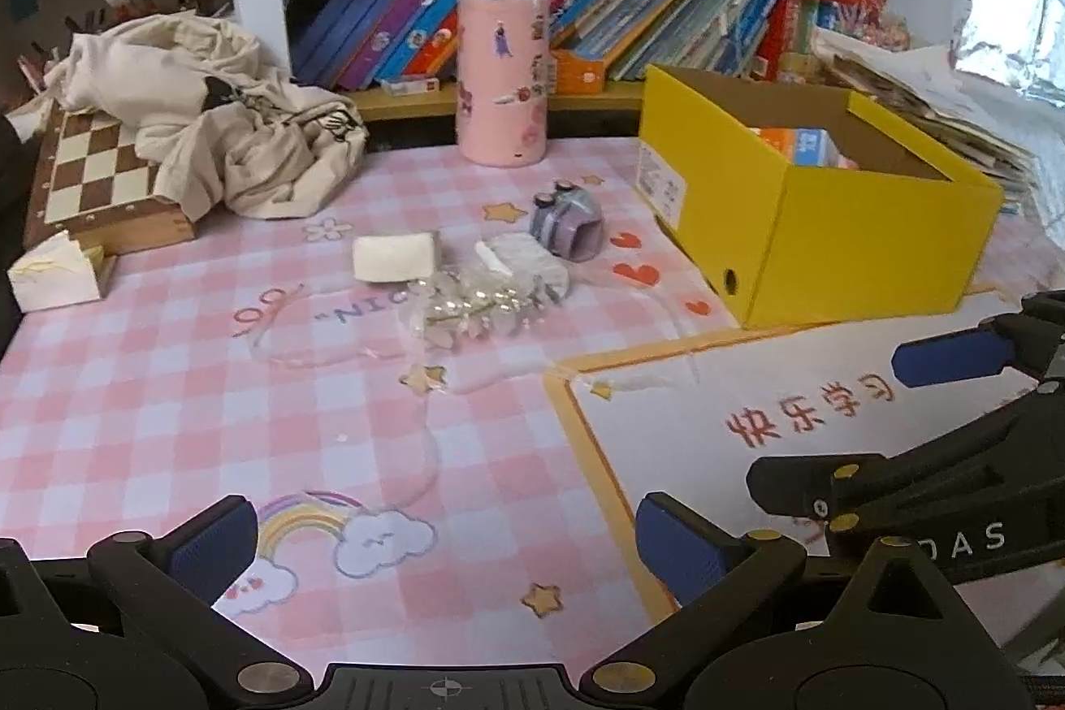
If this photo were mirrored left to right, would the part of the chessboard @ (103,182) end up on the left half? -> No.
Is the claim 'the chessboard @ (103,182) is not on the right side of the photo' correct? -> Yes.
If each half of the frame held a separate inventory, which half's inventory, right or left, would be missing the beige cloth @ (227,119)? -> Right.
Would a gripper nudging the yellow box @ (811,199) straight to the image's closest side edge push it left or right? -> Right.
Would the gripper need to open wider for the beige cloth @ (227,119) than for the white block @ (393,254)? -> Yes.
